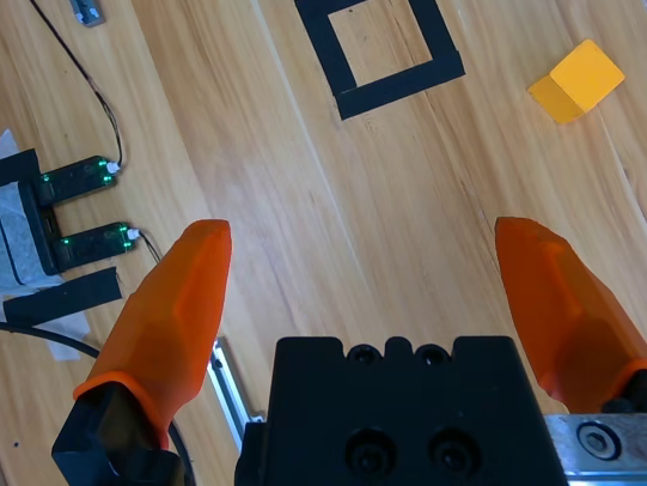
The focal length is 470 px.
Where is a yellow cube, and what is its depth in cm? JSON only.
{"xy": [586, 76], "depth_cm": 32.1}
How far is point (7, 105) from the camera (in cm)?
35.7
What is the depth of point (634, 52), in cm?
36.3
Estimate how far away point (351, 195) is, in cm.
35.7
